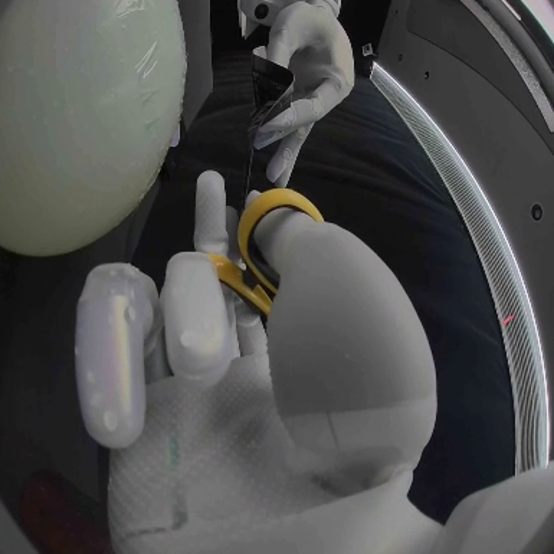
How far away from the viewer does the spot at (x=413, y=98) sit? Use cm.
124.6 centimeters

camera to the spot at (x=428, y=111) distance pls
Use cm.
112.7 centimeters

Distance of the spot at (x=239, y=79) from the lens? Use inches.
47.4 inches

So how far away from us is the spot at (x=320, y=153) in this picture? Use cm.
92.1 centimeters

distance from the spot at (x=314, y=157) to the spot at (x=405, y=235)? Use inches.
21.7 inches

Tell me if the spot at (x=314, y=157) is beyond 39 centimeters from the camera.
yep

